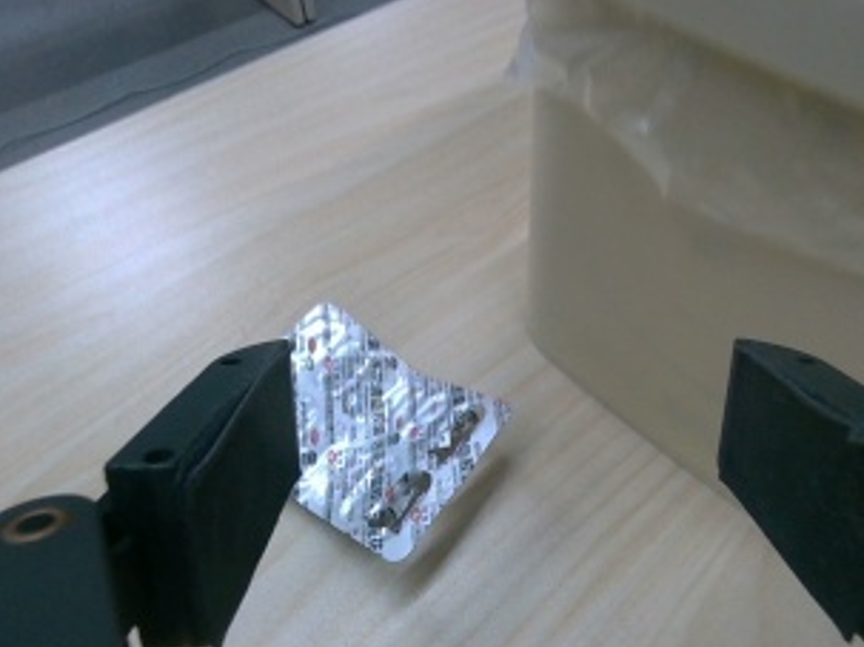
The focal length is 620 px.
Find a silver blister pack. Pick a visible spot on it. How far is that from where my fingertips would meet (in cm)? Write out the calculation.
Where the fingertips would meet: at (517, 377), depth ≈ 11.4 cm
Silver blister pack: at (394, 428), depth ≈ 19.3 cm
Ahead = object depth − fingertip depth = 19.3 − 11.4 = 7.9 cm
Right of the fingertips ≈ -3.1 cm
Down from the fingertips ≈ 2.1 cm
Total distance = √(ahead² + right² + down²) = √(7.9² + (-3.1)² + 2.1²) = 8.7 cm
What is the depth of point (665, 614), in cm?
17.5
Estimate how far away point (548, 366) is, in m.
0.221
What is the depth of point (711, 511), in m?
0.191
